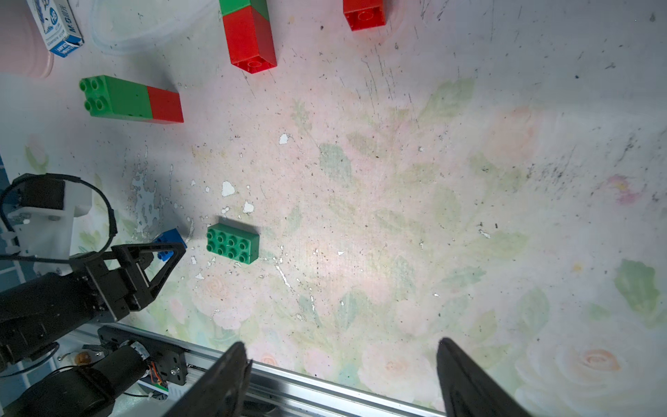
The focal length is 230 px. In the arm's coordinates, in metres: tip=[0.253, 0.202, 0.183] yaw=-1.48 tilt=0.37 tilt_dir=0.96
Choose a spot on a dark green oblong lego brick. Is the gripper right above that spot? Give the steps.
Dark green oblong lego brick: pixel (116, 99)
Going straight down, the gripper lands at: (383, 228)
Error right in the picture: about -0.255 m
Error up in the picture: about 0.121 m
Picture right, in the arm's axes = (cos(yaw), sin(yaw)) = (cos(-1.48), sin(-1.48)) = (0.091, -0.996)
Picture up, in the arm's axes = (-sin(yaw), cos(yaw)) = (0.996, 0.091)
Move = error right * picture right + error up * picture up = -0.255 * (0.091, -0.996) + 0.121 * (0.996, 0.091) = (0.097, 0.265) m
Target = tip + move = (0.253, 0.202) + (0.097, 0.265) = (0.350, 0.467) m
Length of the move = sqrt(0.097^2 + 0.265^2) = 0.282 m
Lined up (within 0.02 m)? 0.282 >= 0.02, so no
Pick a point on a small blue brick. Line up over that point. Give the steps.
Small blue brick: pixel (174, 235)
Going straight down, the gripper lands at: (383, 228)
Error right in the picture: about -0.292 m
Error up in the picture: about -0.033 m
Picture right, in the arm's axes = (cos(yaw), sin(yaw)) = (cos(-1.48), sin(-1.48)) = (0.091, -0.996)
Picture up, in the arm's axes = (-sin(yaw), cos(yaw)) = (0.996, 0.091)
Move = error right * picture right + error up * picture up = -0.292 * (0.091, -0.996) + (-0.033) * (0.996, 0.091) = (-0.059, 0.288) m
Target = tip + move = (0.253, 0.202) + (-0.059, 0.288) = (0.194, 0.490) m
Length of the move = sqrt((-0.059)^2 + 0.288^2) = 0.294 m
Lined up already (within 0.02 m)? 0.294 >= 0.02, so no
